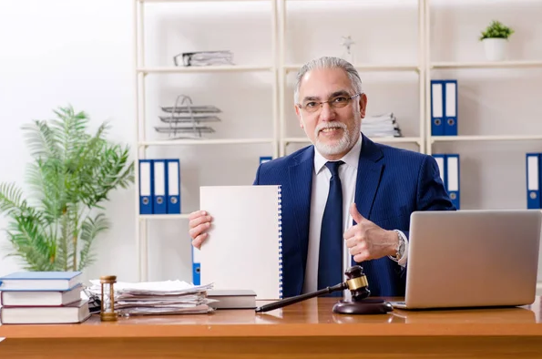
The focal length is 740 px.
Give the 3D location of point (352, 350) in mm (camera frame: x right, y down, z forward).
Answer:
(180, 379, 1650)

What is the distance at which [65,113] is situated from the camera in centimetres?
450

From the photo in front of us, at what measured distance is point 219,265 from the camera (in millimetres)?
2172

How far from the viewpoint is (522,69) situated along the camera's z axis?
446 centimetres

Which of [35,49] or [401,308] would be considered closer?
[401,308]

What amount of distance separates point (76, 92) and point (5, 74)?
0.46m

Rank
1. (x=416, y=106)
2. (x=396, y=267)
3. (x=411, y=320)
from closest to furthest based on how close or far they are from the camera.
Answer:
(x=411, y=320) → (x=396, y=267) → (x=416, y=106)

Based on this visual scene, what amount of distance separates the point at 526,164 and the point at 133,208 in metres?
2.33

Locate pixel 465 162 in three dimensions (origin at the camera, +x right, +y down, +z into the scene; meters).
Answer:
(1.17, -0.10, 4.48)

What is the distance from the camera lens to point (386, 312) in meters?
1.74

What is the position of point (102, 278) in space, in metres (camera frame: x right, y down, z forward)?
(-0.38, 0.22, 1.68)

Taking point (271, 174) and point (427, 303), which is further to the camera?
point (271, 174)

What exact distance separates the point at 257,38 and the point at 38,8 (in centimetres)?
137

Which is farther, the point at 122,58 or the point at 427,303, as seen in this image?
the point at 122,58

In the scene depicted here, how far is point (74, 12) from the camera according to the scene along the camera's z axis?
4570 mm

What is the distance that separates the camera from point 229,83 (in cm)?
453

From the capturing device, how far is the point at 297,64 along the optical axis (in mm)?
4286

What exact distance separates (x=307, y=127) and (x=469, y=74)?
2.16m

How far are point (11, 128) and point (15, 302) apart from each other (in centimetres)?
319

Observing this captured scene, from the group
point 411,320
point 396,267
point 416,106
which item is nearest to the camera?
point 411,320

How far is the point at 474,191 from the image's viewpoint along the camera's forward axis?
447 centimetres

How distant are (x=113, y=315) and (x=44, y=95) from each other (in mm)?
3179

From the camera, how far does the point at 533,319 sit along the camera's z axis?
64.3 inches
